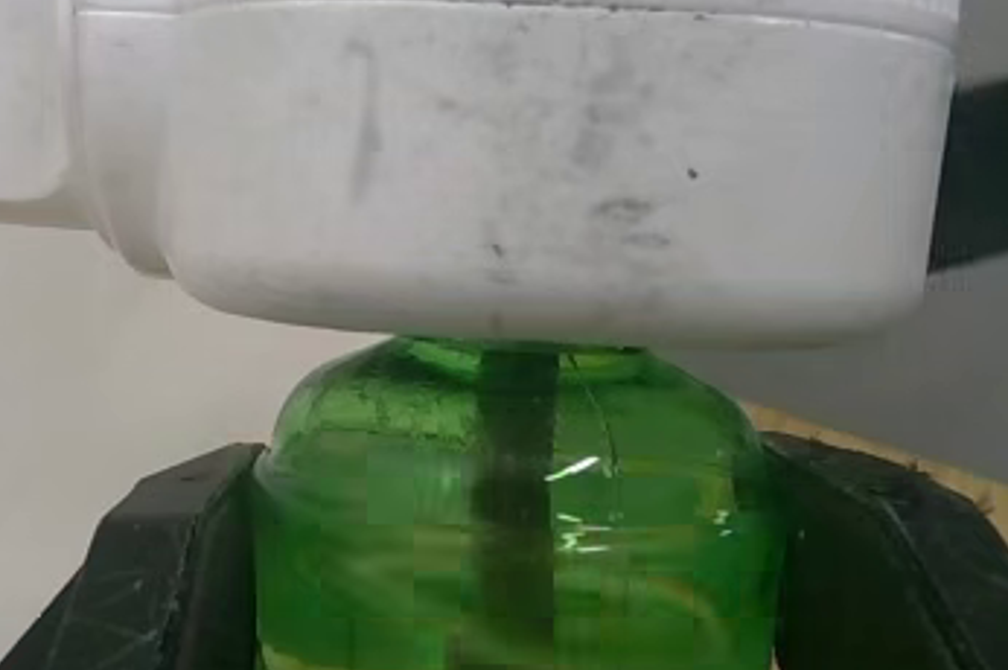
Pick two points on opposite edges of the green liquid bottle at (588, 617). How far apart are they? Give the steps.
Actual span ≈ 3.8 cm
Endpoints: (253, 600), (777, 628)
Span in the image = √((777 - 253)² + (628 - 600)²) = 525 px
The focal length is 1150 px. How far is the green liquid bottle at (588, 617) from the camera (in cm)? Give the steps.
Depth = focal length · actual span / span in the image = 1150 · 3.8 / 525 = 8.3 cm
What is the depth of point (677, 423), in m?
0.08
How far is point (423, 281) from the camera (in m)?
0.06
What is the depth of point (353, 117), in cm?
6.3
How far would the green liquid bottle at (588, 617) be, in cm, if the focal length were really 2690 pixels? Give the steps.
Depth = focal length · actual span / span in the image = 2690 · 3.8 / 525 = 19.5 cm
